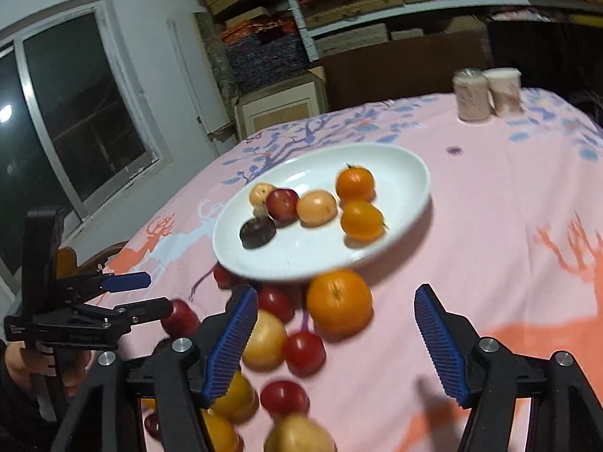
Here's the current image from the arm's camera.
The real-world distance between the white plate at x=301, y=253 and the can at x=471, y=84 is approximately 40.0 cm.
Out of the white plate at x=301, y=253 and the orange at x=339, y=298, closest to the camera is the orange.
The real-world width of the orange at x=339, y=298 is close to 4.5 cm.
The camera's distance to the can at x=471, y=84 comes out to 40.9 cm.
